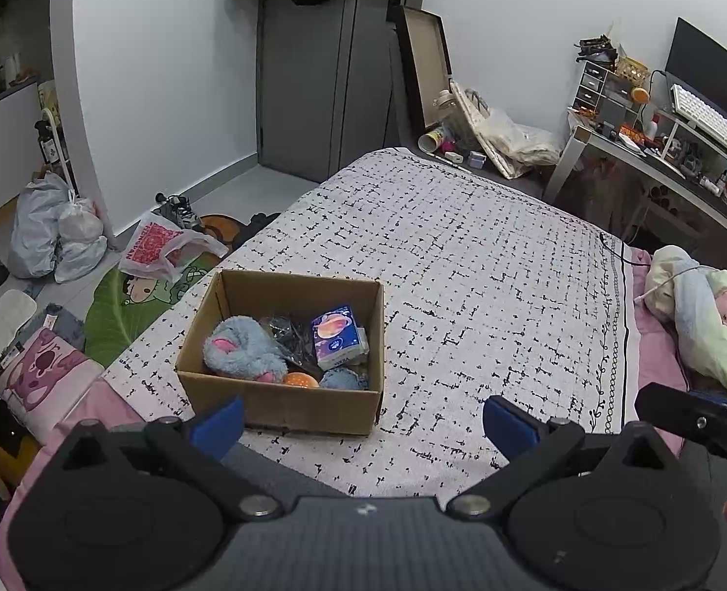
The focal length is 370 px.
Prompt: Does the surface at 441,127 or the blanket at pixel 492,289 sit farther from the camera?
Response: the surface at 441,127

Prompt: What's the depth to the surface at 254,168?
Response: 174.0 centimeters

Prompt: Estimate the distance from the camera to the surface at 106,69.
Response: 79.5 centimeters

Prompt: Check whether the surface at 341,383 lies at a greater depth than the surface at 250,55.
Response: no

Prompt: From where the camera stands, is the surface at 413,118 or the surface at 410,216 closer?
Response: the surface at 410,216

